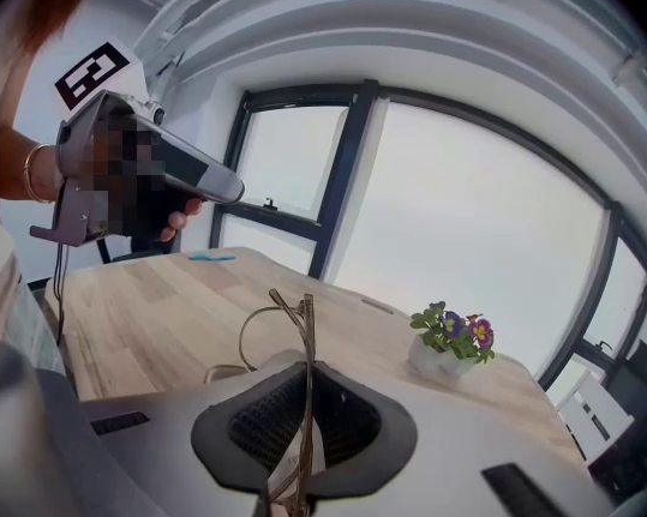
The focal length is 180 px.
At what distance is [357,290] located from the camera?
41.61 inches

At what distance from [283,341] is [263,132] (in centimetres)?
136.5

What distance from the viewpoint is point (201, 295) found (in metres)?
0.371

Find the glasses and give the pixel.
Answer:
[301, 319]

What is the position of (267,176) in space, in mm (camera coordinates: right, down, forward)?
(-376, -565, 1158)

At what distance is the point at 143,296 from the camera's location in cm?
28.3

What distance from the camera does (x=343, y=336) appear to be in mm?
399

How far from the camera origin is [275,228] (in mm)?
1146

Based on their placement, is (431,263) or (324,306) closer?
(324,306)

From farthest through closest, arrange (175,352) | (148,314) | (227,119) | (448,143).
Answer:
(227,119), (448,143), (148,314), (175,352)

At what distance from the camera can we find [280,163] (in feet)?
3.630

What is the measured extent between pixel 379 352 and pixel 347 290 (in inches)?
12.93

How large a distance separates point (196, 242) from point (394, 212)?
139.2cm

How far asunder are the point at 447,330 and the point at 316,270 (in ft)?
2.528

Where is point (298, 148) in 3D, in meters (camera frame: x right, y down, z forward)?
(-0.146, -0.690, 1.040)

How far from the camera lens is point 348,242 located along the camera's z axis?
3.426 feet

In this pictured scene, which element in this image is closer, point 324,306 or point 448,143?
point 324,306

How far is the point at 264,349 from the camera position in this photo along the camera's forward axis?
0.946ft
